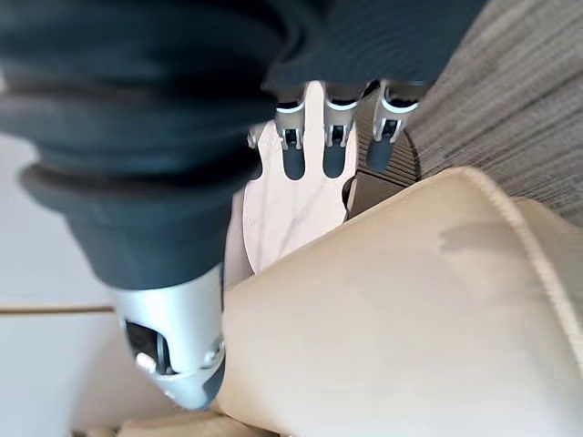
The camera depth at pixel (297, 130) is 5.5 in.
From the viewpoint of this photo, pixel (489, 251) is 8.3 in away.
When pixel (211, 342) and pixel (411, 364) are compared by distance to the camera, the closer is pixel (211, 342).
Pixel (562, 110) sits 20.9 in from the camera.
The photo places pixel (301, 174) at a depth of 7.4 in.
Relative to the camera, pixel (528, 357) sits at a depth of 7.4 in.
